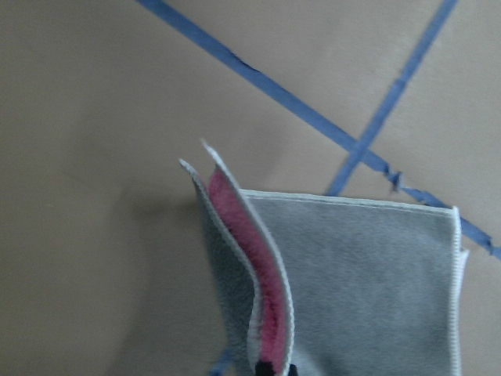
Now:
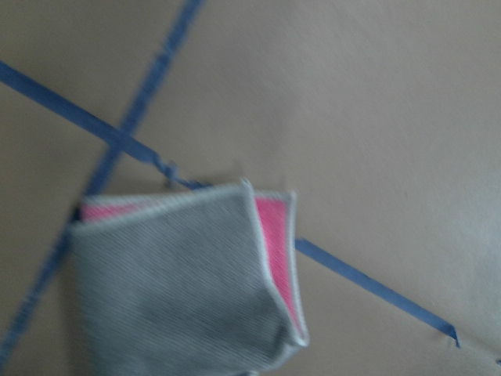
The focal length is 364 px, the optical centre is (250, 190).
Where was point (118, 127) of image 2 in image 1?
[360, 140]
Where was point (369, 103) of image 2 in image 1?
out of view
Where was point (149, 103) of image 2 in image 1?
[386, 120]
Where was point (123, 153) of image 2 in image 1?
[361, 163]
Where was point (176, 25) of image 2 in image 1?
[411, 54]
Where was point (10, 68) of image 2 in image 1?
[284, 88]
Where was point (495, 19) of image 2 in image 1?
out of view
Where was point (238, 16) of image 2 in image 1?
[462, 47]
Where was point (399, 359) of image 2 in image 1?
out of view
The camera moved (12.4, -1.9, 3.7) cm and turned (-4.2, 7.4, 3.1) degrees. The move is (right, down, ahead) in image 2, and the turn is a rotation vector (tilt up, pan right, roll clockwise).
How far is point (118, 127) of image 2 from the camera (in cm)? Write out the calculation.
Match in image 1: (360, 140)
Lens distortion: small
Corrected for the turn = (360, 140) rotated by (4.2, -7.4, -3.1) degrees = (308, 110)
Parallax in x = 308 - 118 = 190 px
Pixels from centre = 308 - 250 = 58 px
Depth = (focal length * move right - pixels from centre * move ahead) / parallax = (364 * 12.4 - 58 * 3.7) / 190 = (4513.6 - 214.6) / 190 = 4299 / 190 = 22.6 cm
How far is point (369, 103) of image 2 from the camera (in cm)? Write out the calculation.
Match in image 1: out of view, so can't triangulate
Depth by eye ≈ 27.6 cm
